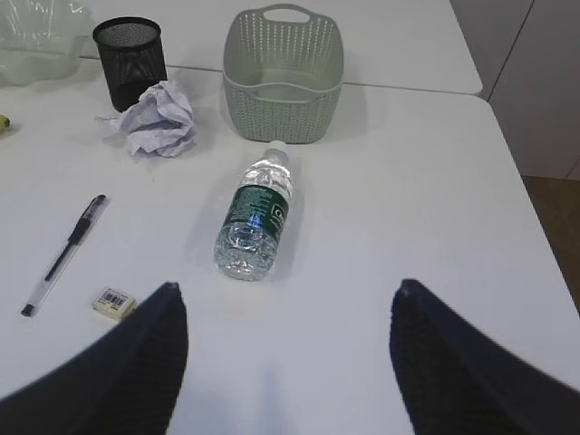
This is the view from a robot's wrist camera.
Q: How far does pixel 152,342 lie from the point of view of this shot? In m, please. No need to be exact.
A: ~0.09 m
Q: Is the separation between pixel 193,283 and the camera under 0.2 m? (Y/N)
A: N
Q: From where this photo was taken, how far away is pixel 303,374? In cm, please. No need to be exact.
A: ~39 cm
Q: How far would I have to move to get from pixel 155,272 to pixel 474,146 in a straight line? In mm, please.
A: ~448 mm
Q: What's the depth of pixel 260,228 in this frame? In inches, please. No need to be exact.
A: ~17 in
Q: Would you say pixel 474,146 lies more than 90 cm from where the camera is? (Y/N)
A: N
